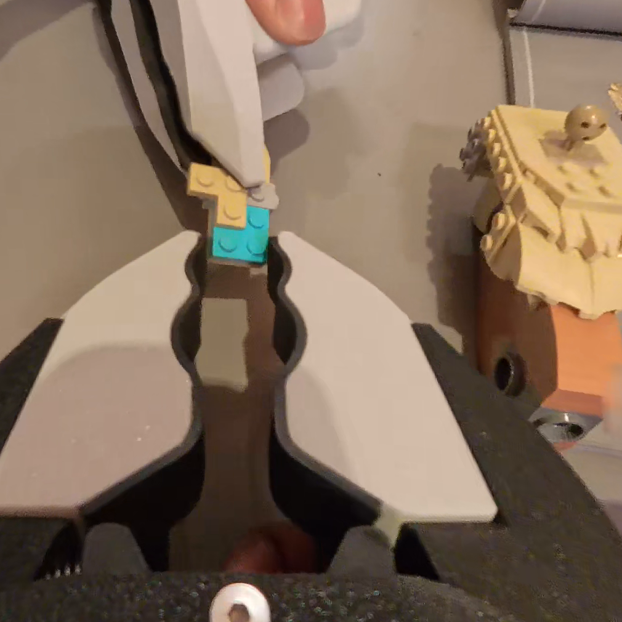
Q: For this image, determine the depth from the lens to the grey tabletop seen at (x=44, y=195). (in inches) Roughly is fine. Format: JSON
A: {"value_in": 7}
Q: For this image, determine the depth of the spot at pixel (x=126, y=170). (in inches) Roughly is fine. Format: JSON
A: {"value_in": 8}
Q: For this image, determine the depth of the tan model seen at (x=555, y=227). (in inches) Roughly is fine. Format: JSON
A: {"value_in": 5}
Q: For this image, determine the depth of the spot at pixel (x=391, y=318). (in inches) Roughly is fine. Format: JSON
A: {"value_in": 4}
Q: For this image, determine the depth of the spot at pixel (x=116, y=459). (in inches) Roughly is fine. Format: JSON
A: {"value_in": 3}
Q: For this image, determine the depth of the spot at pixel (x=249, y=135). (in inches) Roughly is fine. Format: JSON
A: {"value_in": 5}
